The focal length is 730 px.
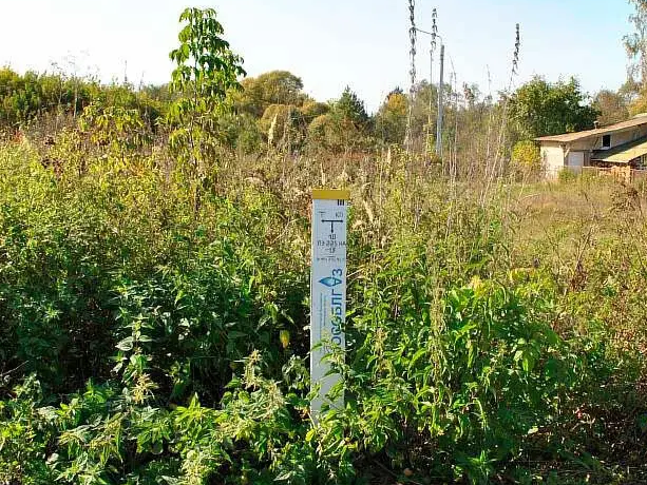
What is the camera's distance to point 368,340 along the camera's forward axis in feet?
9.98

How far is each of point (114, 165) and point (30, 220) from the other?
101 cm

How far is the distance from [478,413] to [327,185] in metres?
1.94

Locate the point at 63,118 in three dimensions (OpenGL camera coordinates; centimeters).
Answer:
(-278, 133, -789)

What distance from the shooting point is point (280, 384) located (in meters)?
3.31

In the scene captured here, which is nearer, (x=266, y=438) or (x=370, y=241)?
(x=266, y=438)

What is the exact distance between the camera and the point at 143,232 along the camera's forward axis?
420 cm

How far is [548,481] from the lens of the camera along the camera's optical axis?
10.4ft

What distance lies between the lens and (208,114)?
194 inches

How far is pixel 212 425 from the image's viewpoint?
291 cm

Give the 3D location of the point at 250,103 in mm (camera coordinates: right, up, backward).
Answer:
(-1456, 2789, -14581)

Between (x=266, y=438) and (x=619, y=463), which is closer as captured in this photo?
(x=266, y=438)

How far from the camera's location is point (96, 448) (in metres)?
2.66

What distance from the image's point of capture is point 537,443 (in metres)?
3.38

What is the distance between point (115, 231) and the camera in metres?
4.16

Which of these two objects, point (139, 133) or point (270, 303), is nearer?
point (270, 303)

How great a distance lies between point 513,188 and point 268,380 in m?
2.31

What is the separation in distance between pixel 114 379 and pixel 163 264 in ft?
2.25

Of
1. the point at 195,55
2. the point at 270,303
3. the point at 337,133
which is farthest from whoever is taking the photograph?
the point at 337,133

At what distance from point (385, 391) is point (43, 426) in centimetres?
131

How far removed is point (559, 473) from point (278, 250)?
1760mm

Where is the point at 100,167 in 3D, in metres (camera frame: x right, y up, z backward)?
(-1.46, 0.50, -4.84)

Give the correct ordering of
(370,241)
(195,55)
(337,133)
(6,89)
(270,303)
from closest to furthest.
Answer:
(270,303) → (370,241) → (195,55) → (337,133) → (6,89)
